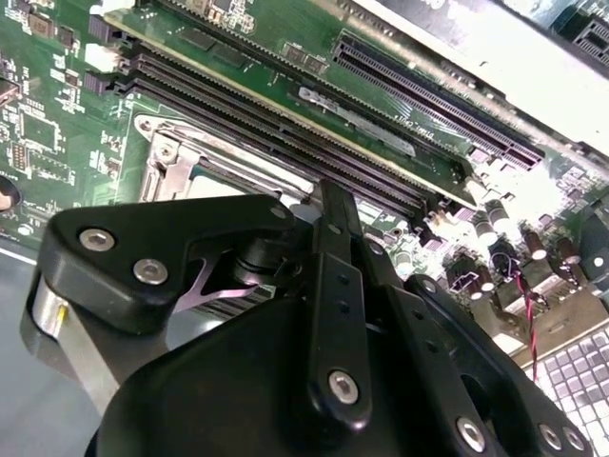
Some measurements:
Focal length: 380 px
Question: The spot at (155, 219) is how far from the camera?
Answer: Roughly 3.4 in from the viewpoint.

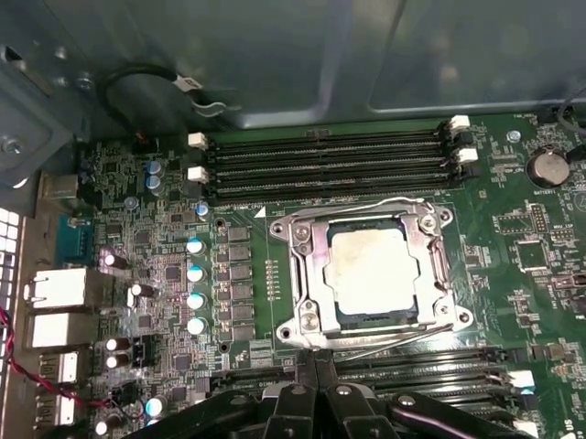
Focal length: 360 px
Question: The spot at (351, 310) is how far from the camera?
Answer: Roughly 7.3 in from the viewpoint.

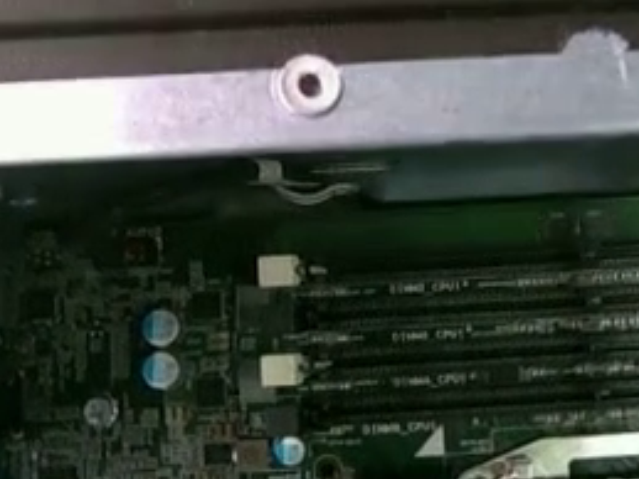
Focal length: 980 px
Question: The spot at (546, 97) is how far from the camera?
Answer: Roughly 3.1 in from the viewpoint.

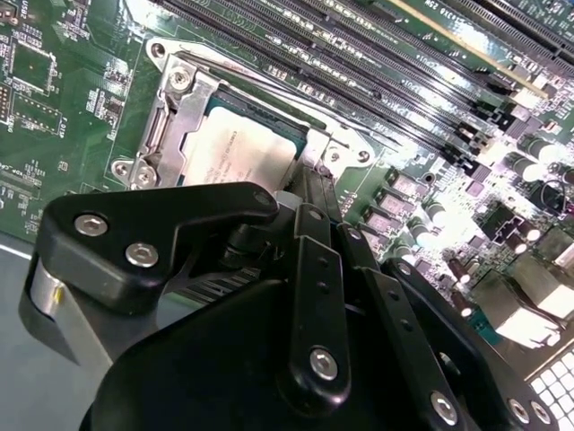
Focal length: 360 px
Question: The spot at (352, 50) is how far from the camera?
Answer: Roughly 5.4 in from the viewpoint.

